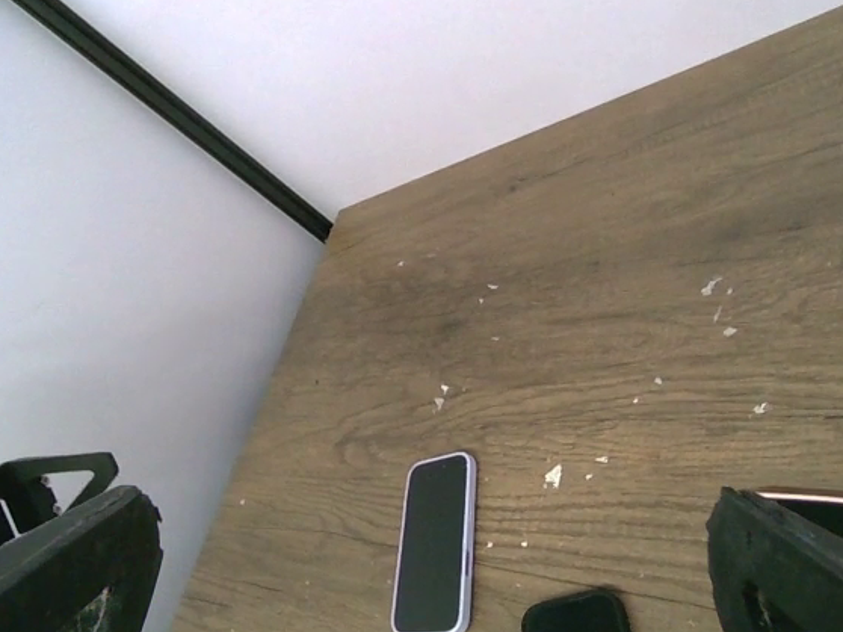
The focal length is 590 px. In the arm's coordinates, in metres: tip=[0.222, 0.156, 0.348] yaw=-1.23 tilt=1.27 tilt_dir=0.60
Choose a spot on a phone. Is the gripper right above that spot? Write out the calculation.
Phone: pixel (434, 563)
Going straight down, the gripper lands: below the picture
Offset right in the picture ≈ -0.260 m
Offset up in the picture ≈ 0.140 m
Picture right, in the arm's axes = (cos(yaw), sin(yaw)) = (cos(-1.23), sin(-1.23)) = (0.334, -0.942)
Picture up, in the arm's axes = (-sin(yaw), cos(yaw)) = (0.942, 0.334)
Move = offset right * picture right + offset up * picture up = -0.260 * (0.334, -0.942) + 0.140 * (0.942, 0.334) = (0.045, 0.292) m
Goal = tip + move = (0.222, 0.156) + (0.045, 0.292) = (0.267, 0.448) m
Length of the move = sqrt(0.045^2 + 0.292^2) = 0.295 m
Lined up (within 0.02 m)? 0.295 >= 0.02, so no
